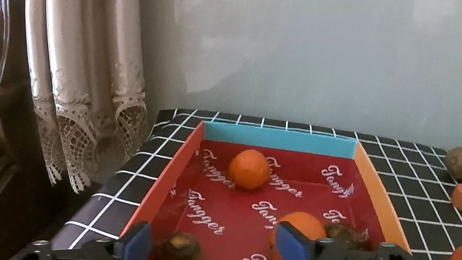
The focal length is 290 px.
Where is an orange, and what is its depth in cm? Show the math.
Location: (249, 168)
Edges: (233, 182), (265, 157)
Apparent span = sqrt((265 - 233)^2 + (182 - 157)^2) = 41 px
Physical span ≈ 3.9 cm
Distance from the camera = focal length * physical span / apparent span = 290 * 3.9 / 41 = 27.6 cm
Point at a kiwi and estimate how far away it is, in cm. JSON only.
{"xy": [456, 163], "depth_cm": 29.5}
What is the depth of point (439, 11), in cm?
32.1
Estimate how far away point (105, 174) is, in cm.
55.5
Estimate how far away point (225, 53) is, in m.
0.473
